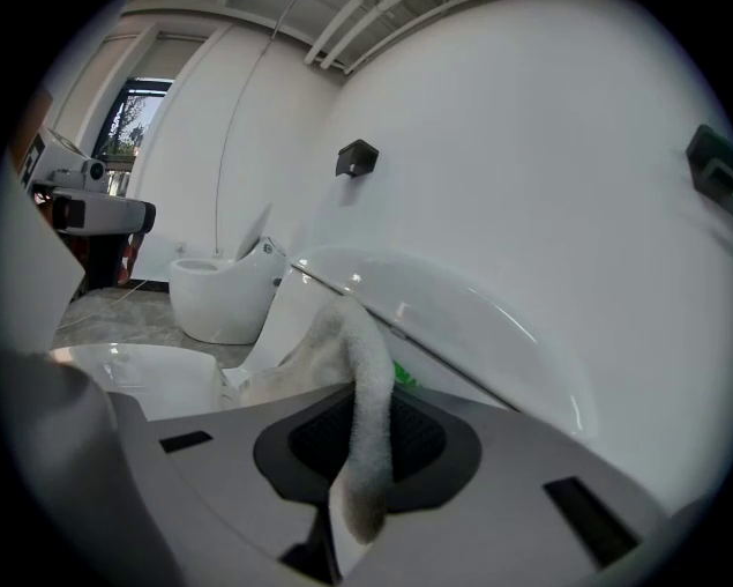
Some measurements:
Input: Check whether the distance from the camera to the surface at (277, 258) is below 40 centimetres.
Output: No.
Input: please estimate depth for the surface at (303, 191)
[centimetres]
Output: 141.3 centimetres or so.
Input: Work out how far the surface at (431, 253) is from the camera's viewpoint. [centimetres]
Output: Approximately 47.2 centimetres.
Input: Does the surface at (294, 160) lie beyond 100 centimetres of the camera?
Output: Yes.
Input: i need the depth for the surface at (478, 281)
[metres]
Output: 0.368 metres.
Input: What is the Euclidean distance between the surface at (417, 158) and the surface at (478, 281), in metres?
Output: Straight line: 0.486 metres.
